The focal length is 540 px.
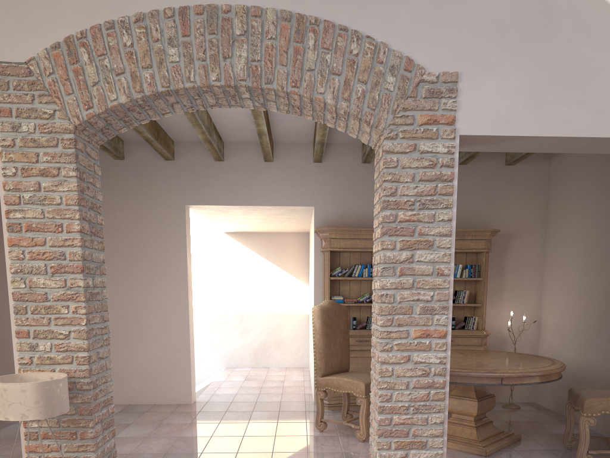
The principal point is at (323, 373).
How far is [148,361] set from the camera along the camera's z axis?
20.3 feet

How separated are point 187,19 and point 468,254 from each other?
13.1ft

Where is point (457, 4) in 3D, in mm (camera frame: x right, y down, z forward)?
(764, -2093, 3067)

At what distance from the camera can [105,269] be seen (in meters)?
3.56

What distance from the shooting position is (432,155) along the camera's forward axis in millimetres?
3183

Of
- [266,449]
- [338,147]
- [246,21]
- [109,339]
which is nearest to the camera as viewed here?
[246,21]

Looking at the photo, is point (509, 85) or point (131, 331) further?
point (131, 331)

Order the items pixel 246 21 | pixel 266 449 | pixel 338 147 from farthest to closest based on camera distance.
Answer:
pixel 338 147, pixel 266 449, pixel 246 21

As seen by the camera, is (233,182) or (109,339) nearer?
(109,339)

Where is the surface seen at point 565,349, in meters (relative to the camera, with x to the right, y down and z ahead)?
(2.57, -0.25, 5.75)

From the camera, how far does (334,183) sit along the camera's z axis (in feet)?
19.6

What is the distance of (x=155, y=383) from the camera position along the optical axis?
624 centimetres

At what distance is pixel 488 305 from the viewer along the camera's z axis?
6.27 m

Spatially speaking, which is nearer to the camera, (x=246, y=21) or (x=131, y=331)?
(x=246, y=21)

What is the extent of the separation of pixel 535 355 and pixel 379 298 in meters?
2.29

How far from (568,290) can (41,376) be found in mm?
4994

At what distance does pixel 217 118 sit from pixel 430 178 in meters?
2.73

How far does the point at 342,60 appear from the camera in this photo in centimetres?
307

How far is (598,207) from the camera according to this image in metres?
5.10

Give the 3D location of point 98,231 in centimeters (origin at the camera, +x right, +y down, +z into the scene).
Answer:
(-143, -90, 344)

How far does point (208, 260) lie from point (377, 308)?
6115 mm

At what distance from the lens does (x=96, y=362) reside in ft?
11.2

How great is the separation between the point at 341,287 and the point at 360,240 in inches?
22.8
